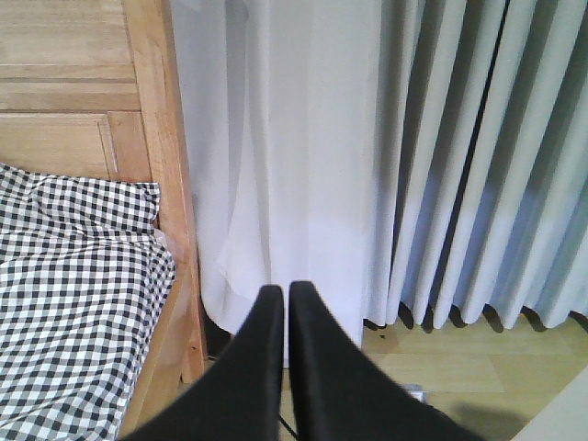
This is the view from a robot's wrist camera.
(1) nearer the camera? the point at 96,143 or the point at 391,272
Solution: point at 96,143
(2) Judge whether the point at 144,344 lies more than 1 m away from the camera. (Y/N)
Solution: N
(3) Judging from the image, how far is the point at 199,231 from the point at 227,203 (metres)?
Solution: 0.092
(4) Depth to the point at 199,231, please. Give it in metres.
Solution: 1.046
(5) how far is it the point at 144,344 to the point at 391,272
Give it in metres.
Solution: 0.754
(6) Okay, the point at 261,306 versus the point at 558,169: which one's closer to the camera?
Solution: point at 261,306
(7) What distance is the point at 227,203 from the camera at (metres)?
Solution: 1.040
